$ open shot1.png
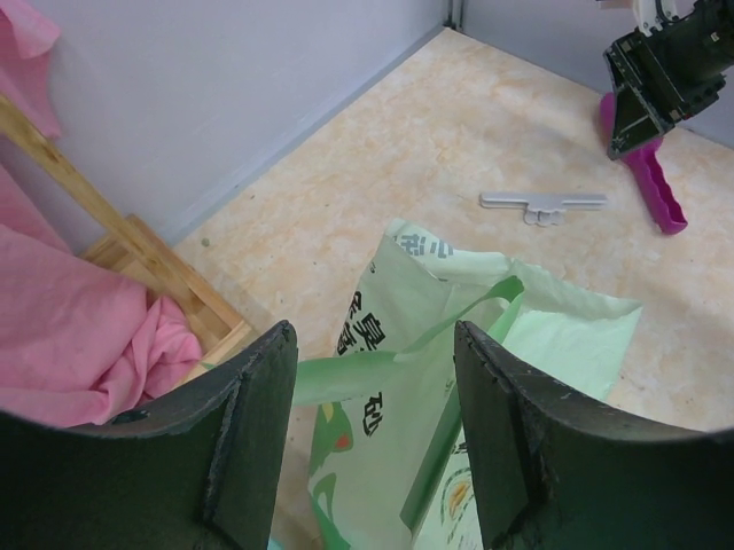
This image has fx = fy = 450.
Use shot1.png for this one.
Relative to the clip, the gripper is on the left.
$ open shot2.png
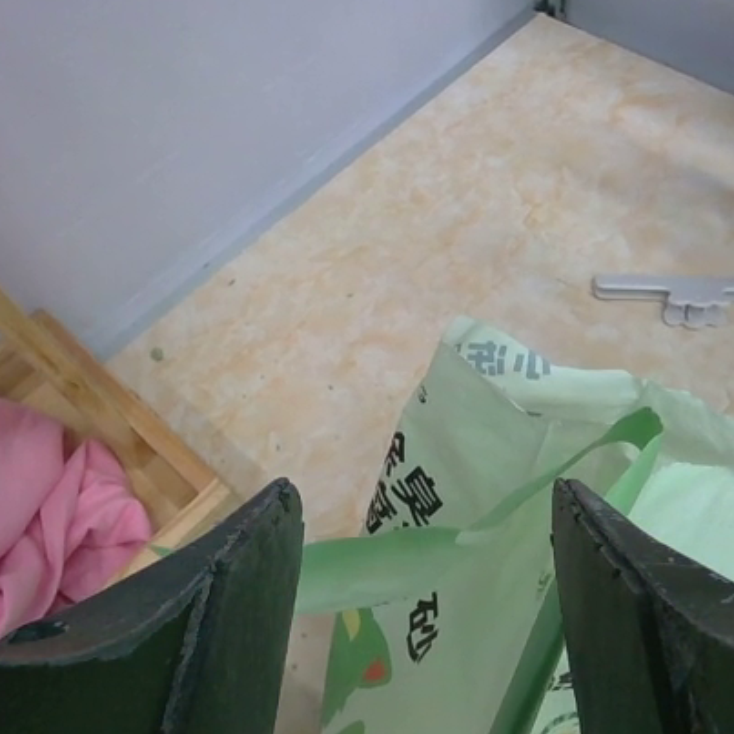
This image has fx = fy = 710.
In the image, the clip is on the right.
